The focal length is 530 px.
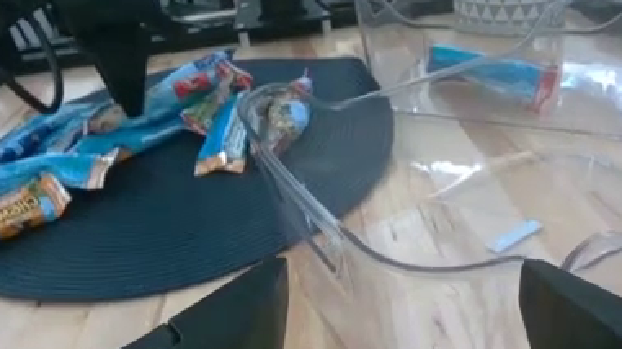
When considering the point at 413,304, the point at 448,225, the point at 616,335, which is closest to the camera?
the point at 616,335

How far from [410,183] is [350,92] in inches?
5.65

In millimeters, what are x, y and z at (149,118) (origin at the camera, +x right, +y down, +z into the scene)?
(-138, -48, 469)

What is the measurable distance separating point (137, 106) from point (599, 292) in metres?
0.415

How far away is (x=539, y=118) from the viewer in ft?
1.346

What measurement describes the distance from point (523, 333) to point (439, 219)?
100 mm

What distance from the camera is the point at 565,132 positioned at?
1.307 ft

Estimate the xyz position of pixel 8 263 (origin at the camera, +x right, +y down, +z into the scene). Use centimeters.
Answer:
(-19.8, 5.9, 36.1)

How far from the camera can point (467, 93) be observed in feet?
1.439

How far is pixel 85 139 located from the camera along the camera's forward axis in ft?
1.469

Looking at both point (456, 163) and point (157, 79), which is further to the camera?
point (157, 79)

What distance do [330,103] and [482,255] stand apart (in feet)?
0.702

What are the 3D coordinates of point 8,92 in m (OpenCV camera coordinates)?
(-0.361, -0.099, 0.665)

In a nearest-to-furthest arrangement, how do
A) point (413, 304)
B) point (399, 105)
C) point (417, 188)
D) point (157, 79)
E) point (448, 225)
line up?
1. point (413, 304)
2. point (448, 225)
3. point (417, 188)
4. point (399, 105)
5. point (157, 79)

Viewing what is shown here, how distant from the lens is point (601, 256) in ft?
0.929

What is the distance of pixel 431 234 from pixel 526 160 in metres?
0.108

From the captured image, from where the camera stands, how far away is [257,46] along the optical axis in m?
0.680

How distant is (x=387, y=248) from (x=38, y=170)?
276 mm

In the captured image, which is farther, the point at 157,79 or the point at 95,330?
the point at 157,79

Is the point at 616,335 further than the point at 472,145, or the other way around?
the point at 472,145

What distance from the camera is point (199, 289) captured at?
313 millimetres

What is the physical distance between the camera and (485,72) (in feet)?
1.426

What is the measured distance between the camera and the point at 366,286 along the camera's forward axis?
0.293 metres
